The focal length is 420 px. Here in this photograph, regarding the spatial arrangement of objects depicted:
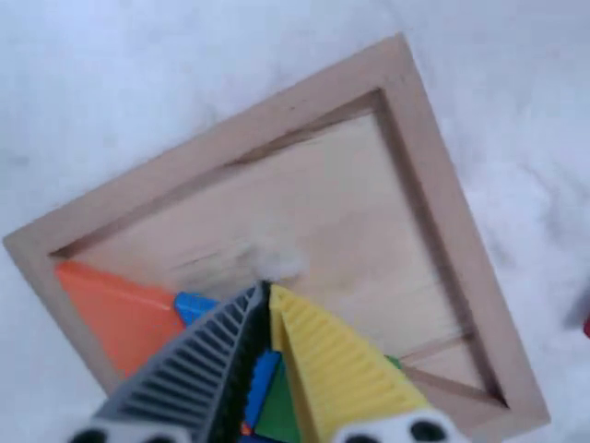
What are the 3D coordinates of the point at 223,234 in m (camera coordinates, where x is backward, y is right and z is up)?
(-0.126, -0.022, -0.003)

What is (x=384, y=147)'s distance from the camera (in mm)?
118

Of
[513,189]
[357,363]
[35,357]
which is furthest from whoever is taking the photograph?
[35,357]

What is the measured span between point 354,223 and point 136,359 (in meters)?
0.079

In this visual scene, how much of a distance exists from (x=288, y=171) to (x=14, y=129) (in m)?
0.081

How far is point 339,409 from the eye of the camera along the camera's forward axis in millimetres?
84

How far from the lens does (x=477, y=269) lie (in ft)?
0.399

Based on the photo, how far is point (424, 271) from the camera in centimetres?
12.6

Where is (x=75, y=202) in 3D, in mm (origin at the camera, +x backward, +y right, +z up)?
(-120, -63, 6)

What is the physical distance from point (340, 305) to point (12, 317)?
106 mm

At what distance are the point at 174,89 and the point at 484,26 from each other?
8.4 centimetres

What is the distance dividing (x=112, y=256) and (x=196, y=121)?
0.050m

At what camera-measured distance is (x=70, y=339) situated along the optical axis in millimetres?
130

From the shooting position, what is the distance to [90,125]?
120 millimetres

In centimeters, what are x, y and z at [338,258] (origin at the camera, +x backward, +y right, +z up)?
(-12.7, 1.3, -1.1)

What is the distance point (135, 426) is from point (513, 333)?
0.350ft

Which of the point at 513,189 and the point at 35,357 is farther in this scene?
the point at 35,357

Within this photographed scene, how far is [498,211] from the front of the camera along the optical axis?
4.66 inches

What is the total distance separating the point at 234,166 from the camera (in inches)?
4.76

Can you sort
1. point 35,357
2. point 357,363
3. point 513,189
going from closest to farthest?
point 357,363 < point 513,189 < point 35,357

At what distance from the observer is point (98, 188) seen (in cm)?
11.9
